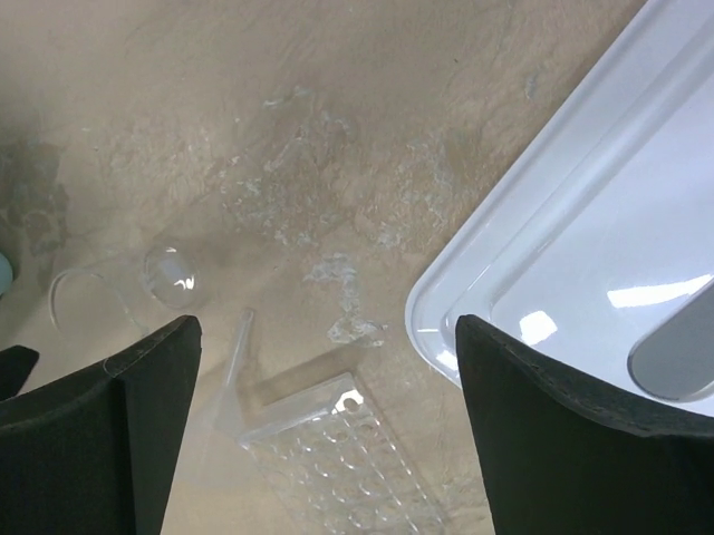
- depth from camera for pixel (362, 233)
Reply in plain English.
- Close to 26 cm.
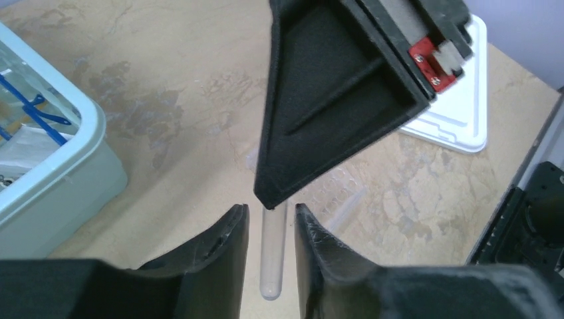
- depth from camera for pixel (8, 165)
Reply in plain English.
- Close to 26 cm.
